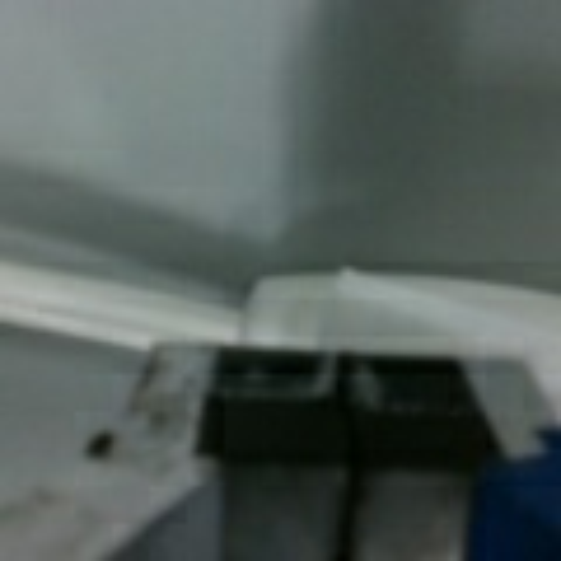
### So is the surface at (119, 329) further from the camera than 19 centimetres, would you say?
no

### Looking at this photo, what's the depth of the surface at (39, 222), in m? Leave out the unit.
0.081

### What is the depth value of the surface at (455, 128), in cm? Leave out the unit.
7.5

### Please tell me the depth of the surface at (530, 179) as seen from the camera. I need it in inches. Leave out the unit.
3.0

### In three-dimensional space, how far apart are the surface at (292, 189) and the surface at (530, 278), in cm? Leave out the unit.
2.9

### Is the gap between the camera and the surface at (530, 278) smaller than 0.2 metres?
yes

